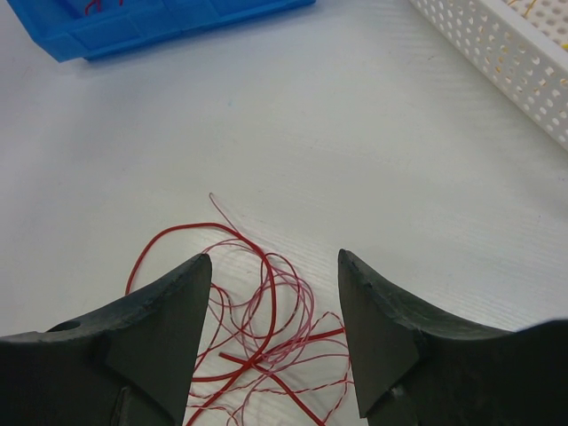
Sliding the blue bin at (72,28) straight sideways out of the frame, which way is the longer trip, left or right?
Right

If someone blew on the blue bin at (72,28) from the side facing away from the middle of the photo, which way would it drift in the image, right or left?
Right

